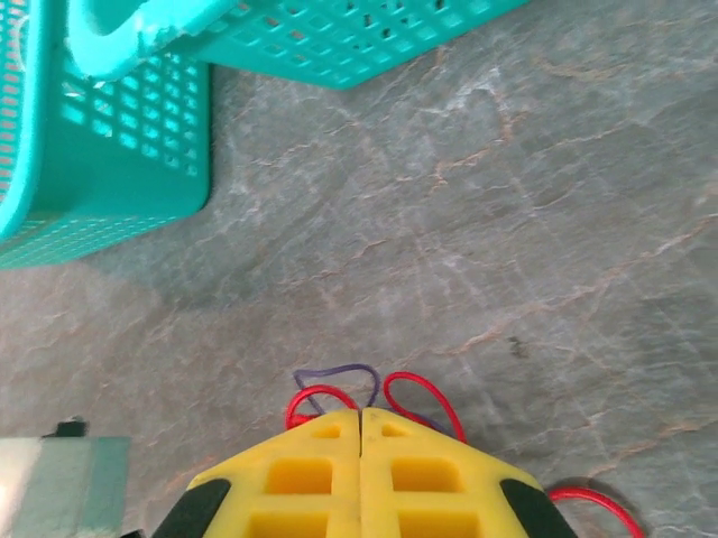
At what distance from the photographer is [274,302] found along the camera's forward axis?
22.6 cm

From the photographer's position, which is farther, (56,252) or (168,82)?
(56,252)

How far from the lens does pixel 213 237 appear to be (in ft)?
0.854

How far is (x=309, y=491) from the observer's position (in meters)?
0.073

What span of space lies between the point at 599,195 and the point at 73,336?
381 millimetres

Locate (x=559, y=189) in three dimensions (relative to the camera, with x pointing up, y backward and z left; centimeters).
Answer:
(2.6, -15.3, -6.9)

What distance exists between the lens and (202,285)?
10.29 inches

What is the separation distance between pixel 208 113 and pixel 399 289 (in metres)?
0.172

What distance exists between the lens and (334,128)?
0.215 metres

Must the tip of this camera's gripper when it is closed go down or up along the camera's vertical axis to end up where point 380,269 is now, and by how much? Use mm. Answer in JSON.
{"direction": "up", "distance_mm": 33}

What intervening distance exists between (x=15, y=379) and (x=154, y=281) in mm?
239

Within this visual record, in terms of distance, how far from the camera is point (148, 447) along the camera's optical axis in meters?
0.274

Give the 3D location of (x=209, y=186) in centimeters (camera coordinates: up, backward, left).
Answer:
(4.8, -26.7, 9.4)

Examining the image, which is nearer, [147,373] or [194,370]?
[194,370]

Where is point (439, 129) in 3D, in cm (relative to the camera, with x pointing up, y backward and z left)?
(5.7, -18.3, -3.2)

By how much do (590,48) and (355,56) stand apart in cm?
8.6

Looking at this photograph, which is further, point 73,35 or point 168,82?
point 168,82

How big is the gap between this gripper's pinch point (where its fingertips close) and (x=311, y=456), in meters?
0.024

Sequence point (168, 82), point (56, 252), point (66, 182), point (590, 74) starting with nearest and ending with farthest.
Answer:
point (590, 74), point (66, 182), point (168, 82), point (56, 252)

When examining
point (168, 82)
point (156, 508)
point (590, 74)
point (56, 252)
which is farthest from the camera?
point (56, 252)

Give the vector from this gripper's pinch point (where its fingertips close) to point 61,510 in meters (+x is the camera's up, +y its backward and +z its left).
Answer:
(-0.023, -0.010, 0.072)

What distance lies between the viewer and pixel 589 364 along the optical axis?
0.142m

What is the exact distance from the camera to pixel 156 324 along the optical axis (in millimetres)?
284

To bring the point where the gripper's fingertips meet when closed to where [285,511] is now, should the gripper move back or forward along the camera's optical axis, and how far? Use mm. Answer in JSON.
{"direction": "back", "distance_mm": 35}

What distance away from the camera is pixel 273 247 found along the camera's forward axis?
0.756 ft

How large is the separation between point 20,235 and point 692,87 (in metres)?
0.282

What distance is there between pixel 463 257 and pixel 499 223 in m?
0.019
